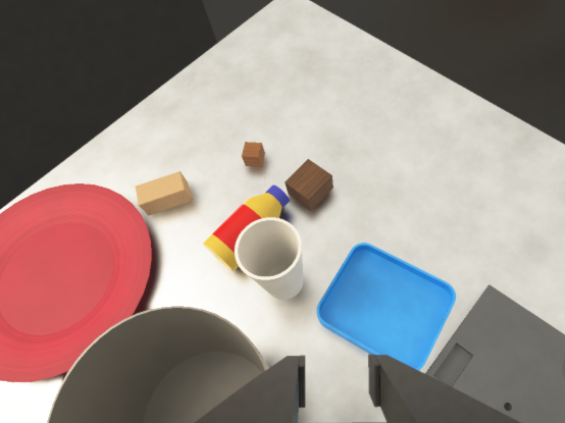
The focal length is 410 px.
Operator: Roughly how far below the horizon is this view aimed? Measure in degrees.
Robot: 60
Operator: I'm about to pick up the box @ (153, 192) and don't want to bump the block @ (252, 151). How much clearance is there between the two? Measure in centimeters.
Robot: 8.3
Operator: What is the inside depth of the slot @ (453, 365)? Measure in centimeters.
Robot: 0.7
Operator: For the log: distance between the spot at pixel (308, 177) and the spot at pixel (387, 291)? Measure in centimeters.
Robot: 17.2
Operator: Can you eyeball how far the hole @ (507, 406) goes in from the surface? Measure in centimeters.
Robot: 0.8
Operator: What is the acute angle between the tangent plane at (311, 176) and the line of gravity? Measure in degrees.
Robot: 90
